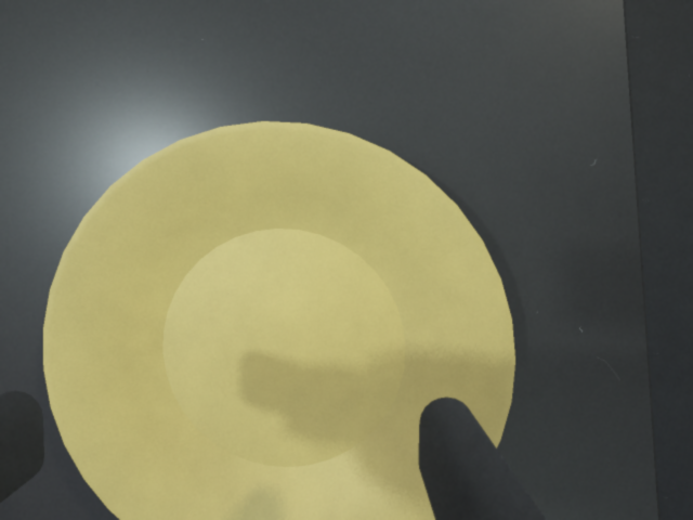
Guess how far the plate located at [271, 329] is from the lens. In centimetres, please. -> 19.1 cm
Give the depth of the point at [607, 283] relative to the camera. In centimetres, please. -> 18.8 cm
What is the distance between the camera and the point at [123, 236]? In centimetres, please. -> 17.7 cm
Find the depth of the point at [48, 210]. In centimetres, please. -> 19.4 cm
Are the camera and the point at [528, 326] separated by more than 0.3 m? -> Nope
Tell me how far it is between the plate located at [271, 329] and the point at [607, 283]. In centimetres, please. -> 14.4 cm
